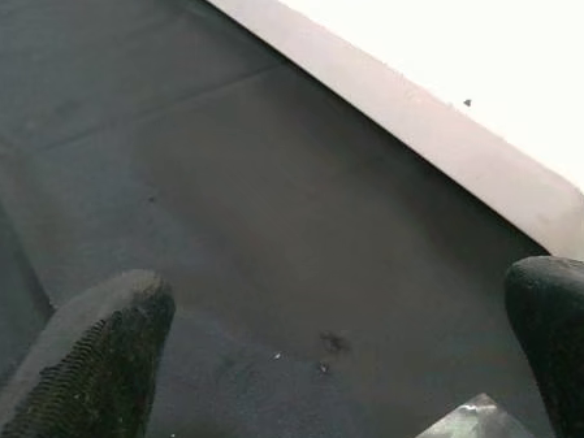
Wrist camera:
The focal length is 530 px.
Q: Pixel [367, 211] farther than pixel [116, 373] by? Use a full sentence.
A: From the camera, pixel [367, 211] is more distant than pixel [116, 373] by 0.152 metres.
Q: If you measured straight from pixel [398, 304] to pixel [431, 385] with a ruler, what would you get? Tell me briefly.
A: Straight-line distance, pixel [398, 304] to pixel [431, 385]: 0.034 metres.
Q: Pixel [398, 304] farther than pixel [431, 385] by? Use a full sentence.
A: How much farther pixel [398, 304] is than pixel [431, 385] from the camera: 0.026 metres.
Q: distance from camera to pixel [27, 287]? Use a full sentence.
A: The camera is separated from pixel [27, 287] by 0.195 metres.
Q: Estimate the distance from the camera to pixel [292, 322]. Use a full sentence.
A: The distance from the camera to pixel [292, 322] comes out to 0.185 metres.
Q: How much distance separates the camera from pixel [178, 78]? Use a full sentence.
A: Pixel [178, 78] sits 0.307 metres from the camera.
